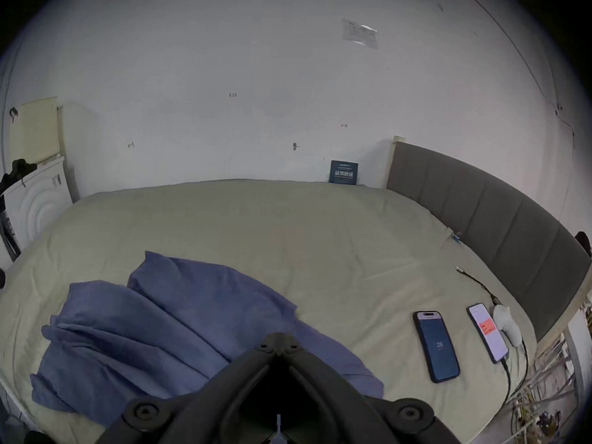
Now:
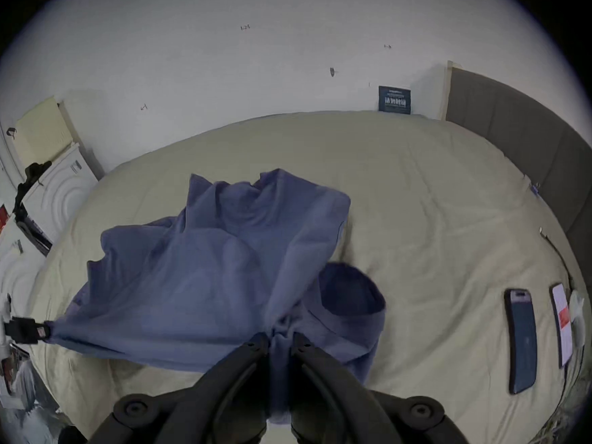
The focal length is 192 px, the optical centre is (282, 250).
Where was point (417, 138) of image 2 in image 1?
[353, 208]
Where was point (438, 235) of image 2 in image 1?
[355, 279]
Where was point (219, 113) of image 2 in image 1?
[194, 168]
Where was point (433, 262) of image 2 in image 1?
[350, 297]
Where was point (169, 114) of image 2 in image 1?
[150, 158]
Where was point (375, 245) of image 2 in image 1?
[308, 287]
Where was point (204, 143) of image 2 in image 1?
[180, 195]
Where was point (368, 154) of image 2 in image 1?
[311, 223]
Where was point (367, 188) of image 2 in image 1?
[306, 249]
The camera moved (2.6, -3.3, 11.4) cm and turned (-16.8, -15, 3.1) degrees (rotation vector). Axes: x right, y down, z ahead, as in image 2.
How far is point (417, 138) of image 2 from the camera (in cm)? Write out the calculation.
In image 1: (353, 208)
Lens distortion: too large to triangulate
Depth by eye ≈ 39.8 cm
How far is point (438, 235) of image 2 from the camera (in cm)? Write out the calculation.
In image 1: (355, 279)
Lens distortion: too large to triangulate
Depth by eye ≈ 21.1 cm
